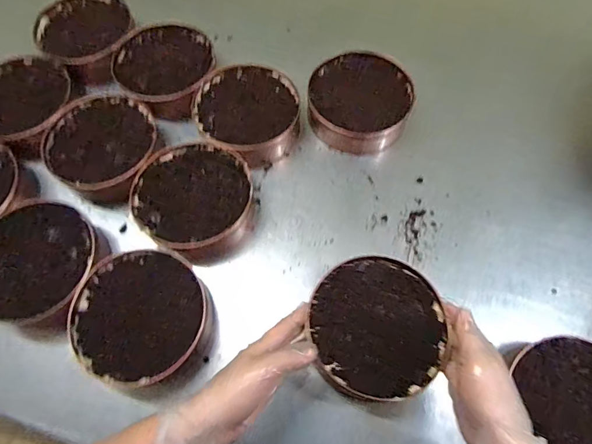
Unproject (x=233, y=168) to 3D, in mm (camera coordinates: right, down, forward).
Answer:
(-81, -71, 534)

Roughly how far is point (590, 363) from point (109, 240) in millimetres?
591

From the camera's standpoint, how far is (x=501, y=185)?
579 millimetres

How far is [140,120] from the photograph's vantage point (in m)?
0.57

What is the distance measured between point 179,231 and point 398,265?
0.27 metres

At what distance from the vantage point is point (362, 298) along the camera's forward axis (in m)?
0.47

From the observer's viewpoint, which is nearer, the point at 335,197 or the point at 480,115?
the point at 335,197

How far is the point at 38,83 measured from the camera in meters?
0.64

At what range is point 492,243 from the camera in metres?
0.54

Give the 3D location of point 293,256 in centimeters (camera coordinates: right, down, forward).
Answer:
(-0.3, 4.5, 53.3)

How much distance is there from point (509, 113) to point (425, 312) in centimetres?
41.0

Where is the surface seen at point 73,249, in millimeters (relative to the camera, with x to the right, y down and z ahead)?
(-274, 33, 502)

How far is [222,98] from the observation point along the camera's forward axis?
23.62 inches

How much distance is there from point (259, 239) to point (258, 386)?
23.1cm

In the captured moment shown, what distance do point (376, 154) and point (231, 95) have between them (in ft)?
0.76

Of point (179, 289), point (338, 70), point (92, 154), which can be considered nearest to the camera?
point (179, 289)

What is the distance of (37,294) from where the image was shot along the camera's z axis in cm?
48.5

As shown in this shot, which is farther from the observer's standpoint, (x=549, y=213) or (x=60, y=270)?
(x=549, y=213)

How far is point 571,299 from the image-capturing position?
20.05 inches

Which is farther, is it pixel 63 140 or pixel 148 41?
pixel 148 41

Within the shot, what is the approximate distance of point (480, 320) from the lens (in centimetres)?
49.8

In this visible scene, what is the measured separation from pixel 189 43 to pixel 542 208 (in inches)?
22.90

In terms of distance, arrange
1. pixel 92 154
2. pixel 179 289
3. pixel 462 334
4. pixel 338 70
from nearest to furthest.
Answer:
1. pixel 462 334
2. pixel 179 289
3. pixel 92 154
4. pixel 338 70
